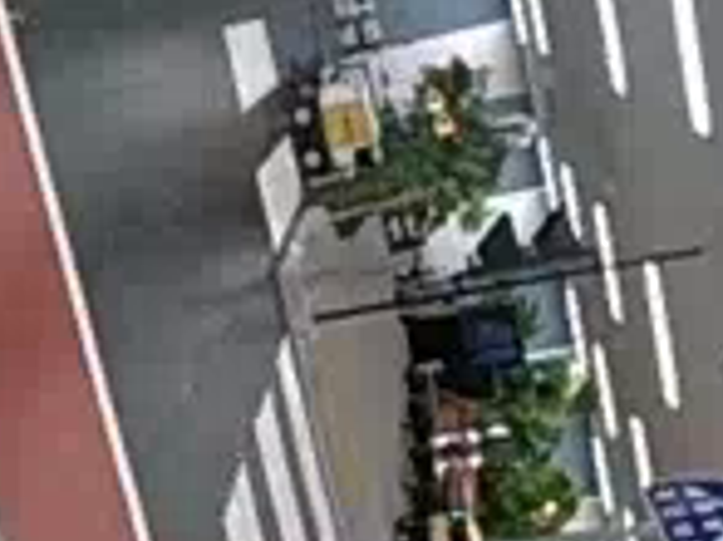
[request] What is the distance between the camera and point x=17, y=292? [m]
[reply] 2.858
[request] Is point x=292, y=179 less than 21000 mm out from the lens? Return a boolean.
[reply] true
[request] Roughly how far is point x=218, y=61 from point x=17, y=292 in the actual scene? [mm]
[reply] 3782
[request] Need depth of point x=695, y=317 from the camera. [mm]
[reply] 8026
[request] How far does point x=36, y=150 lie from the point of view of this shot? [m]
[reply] 3.185
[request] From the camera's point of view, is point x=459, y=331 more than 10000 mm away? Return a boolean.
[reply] true
